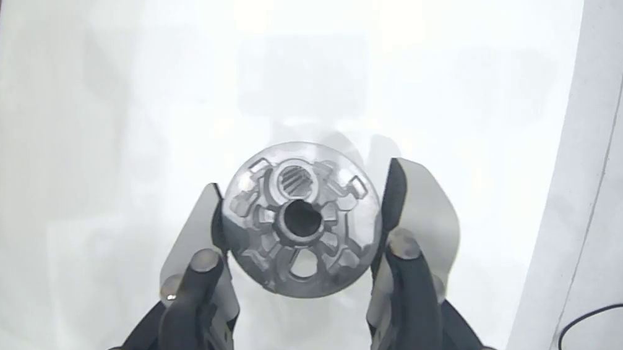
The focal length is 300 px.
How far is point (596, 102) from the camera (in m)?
0.688
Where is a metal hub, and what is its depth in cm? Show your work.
Pixel: (301, 238)
Opposite edges: (222, 220), (380, 220)
Size in pixels = 380 − 222 = 158 px
True size ≈ 5.3 cm
Distance from the camera = focal length × true size / size in pixels = 300 × 5.3 / 158 = 10.1 cm
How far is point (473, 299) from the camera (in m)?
0.161
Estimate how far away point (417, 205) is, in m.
0.095
